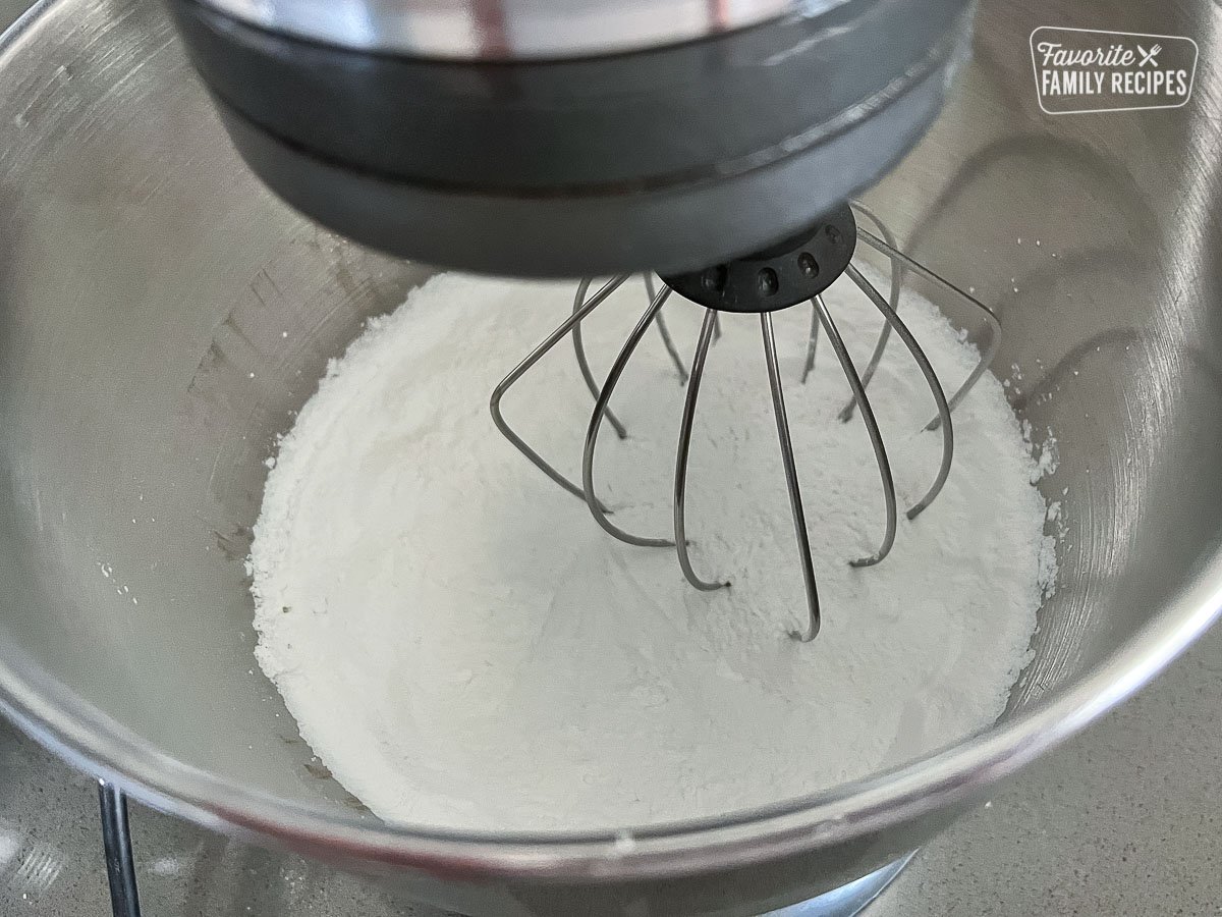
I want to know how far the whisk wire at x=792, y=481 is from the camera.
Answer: The whisk wire at x=792, y=481 sits about 30.9 cm away.
